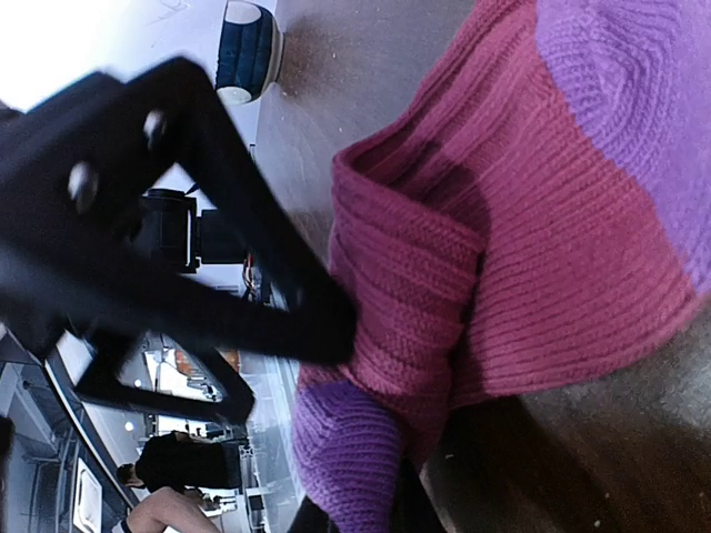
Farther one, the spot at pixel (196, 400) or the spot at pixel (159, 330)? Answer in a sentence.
Between the spot at pixel (196, 400) and the spot at pixel (159, 330), the more distant from the lens is the spot at pixel (196, 400).

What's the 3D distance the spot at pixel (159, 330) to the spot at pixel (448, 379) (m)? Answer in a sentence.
Measured point to point, the spot at pixel (159, 330) and the spot at pixel (448, 379) are 0.061 meters apart.

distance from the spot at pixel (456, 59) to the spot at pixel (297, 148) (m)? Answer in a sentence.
Measured point to point, the spot at pixel (456, 59) and the spot at pixel (297, 148) are 0.174 meters apart.

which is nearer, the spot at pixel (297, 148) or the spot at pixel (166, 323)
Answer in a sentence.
The spot at pixel (297, 148) and the spot at pixel (166, 323) differ in depth, and the closer of them is the spot at pixel (166, 323).

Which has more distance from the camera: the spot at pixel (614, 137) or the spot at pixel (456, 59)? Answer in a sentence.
Of the spot at pixel (456, 59) and the spot at pixel (614, 137), the more remote from the camera is the spot at pixel (456, 59).

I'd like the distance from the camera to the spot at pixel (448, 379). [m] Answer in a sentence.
The distance from the camera to the spot at pixel (448, 379) is 0.080 meters.

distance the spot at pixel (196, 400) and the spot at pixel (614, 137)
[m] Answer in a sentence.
The direct distance between the spot at pixel (196, 400) and the spot at pixel (614, 137) works out to 0.159 meters.

